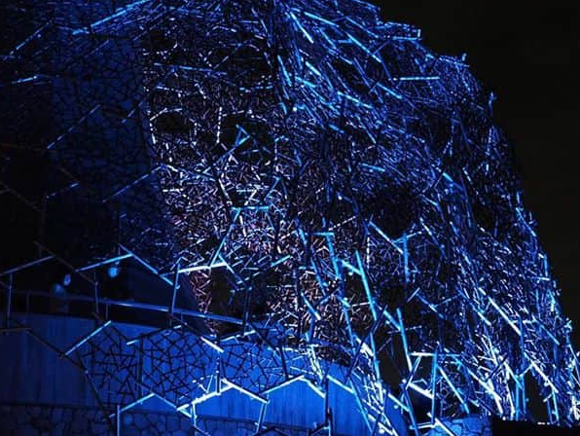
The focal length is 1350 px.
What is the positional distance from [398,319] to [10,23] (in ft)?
25.6

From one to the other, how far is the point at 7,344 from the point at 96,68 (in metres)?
4.48

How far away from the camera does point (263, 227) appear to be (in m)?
22.6

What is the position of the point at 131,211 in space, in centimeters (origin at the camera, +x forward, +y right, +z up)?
(2040, -239, 9)

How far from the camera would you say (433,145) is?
84.5 feet

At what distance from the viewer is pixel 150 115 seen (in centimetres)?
2181

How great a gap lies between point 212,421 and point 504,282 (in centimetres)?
793

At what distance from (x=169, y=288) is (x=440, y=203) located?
5.55 meters

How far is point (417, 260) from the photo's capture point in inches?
934

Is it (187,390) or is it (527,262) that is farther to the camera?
(527,262)

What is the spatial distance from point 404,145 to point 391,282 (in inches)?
97.7

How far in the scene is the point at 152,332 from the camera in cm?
1951

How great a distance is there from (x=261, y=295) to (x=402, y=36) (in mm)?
7081

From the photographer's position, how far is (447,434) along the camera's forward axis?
22331 millimetres

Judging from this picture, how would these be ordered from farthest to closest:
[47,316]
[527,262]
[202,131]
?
[527,262] > [202,131] > [47,316]

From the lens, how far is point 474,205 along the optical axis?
26.4 meters

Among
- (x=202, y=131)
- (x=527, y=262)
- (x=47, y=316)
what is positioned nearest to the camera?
(x=47, y=316)

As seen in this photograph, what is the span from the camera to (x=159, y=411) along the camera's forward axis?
762 inches

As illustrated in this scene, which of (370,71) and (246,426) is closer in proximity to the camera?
(246,426)

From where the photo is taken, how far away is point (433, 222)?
23.8 m

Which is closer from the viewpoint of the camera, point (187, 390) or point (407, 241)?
point (187, 390)

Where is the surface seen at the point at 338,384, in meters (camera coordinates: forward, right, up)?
(21.31, 0.76, -2.65)

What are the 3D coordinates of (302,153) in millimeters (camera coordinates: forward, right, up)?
(21513, 195, 1031)
